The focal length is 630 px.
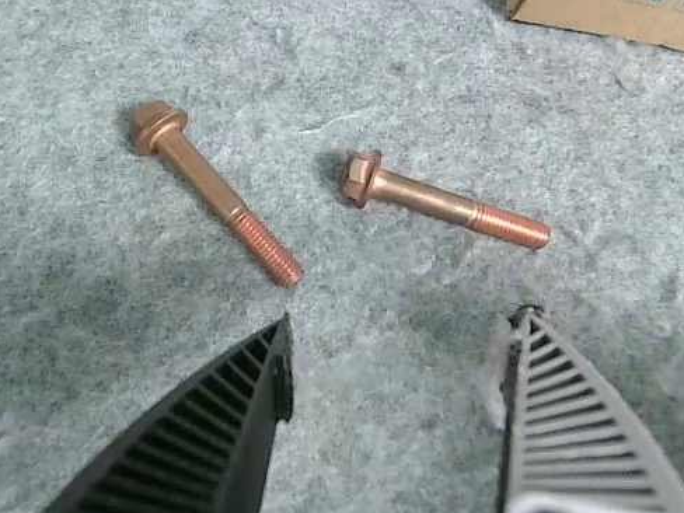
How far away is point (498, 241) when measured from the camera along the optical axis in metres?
0.225

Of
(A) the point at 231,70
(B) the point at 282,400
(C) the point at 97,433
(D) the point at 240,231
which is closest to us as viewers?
(B) the point at 282,400

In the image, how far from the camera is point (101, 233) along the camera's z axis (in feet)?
0.669

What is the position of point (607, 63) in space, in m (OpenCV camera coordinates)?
(0.109, -0.079, 0.261)

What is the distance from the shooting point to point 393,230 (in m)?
0.220

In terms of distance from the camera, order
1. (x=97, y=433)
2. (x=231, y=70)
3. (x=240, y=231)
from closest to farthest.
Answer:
(x=97, y=433)
(x=240, y=231)
(x=231, y=70)

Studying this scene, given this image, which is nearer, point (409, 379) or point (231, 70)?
point (409, 379)

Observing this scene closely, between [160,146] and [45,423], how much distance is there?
0.093 meters

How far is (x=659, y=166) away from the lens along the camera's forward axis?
0.247 metres

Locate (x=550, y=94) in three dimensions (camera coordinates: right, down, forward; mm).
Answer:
(82, -64, 251)

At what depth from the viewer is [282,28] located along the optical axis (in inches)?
9.55

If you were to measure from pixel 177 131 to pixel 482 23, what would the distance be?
0.133 meters

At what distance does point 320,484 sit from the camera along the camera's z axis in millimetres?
188

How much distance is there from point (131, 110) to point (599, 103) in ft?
0.590

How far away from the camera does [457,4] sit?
260 millimetres

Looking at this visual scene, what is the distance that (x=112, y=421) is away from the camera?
18.5cm

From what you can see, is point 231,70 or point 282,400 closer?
point 282,400

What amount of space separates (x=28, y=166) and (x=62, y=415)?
83mm

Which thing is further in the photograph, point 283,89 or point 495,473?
point 283,89

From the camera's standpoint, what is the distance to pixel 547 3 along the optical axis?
0.808 feet

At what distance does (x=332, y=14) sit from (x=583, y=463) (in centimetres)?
20.6

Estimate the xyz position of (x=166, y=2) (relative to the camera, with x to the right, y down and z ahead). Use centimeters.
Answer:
(-6.7, -9.7, 23.9)
